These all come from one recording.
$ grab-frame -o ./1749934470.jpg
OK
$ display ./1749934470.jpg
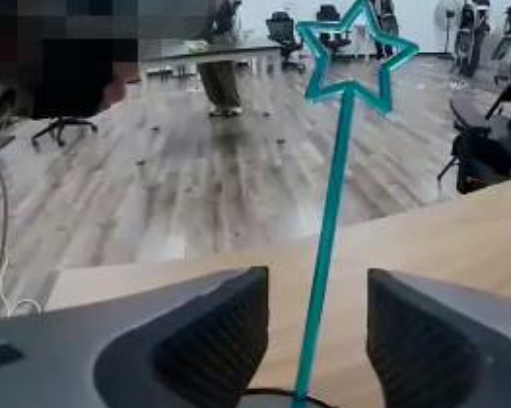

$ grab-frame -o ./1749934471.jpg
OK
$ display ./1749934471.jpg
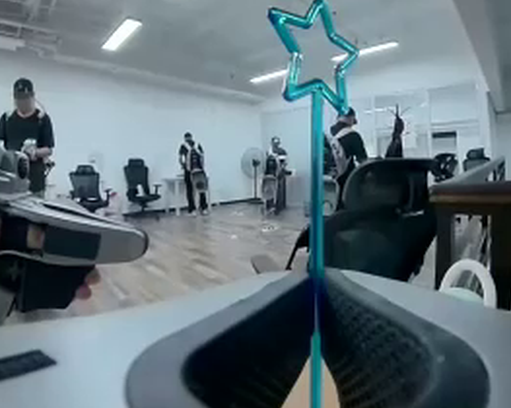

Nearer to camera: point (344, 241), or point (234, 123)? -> Point (344, 241).
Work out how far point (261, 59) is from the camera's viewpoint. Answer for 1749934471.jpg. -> 223.6in.
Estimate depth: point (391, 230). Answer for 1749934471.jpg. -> 32.4in.
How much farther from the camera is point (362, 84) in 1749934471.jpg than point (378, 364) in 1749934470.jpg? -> 192.4in.
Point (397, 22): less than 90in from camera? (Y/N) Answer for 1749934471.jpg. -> N.
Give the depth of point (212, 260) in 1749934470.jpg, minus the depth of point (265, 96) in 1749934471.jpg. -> -224.4in.
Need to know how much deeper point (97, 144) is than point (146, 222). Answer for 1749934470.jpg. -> 36.6in.
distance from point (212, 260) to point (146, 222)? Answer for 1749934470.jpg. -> 57.4in.
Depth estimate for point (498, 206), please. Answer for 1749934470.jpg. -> 10.7in.
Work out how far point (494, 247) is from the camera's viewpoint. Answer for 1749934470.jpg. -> 9.2in.
